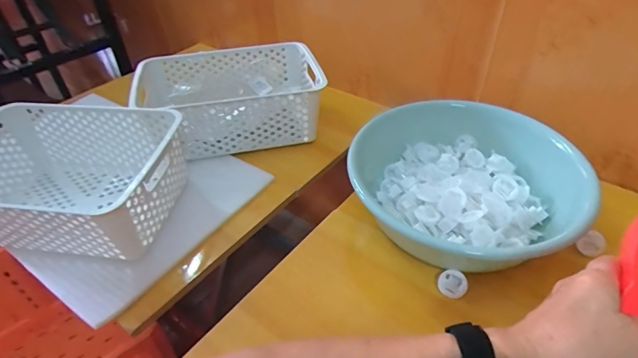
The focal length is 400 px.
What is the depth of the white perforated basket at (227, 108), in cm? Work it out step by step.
Endpoints: (128, 106), (327, 83)
True size ≈ 36.0 cm
Size in the image = √((327 - 128)² + (106 - 83)²) = 200 px
Distance = focal length × true size / size in the image = 400 × 36.0 / 200 = 72.0 cm
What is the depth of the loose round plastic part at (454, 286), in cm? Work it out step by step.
Endpoints: (436, 284), (468, 284)
True size ≈ 3.8 cm
Size in the image = 468 - 436 = 32 px
Distance = focal length × true size / size in the image = 400 × 3.8 / 32 = 47.5 cm
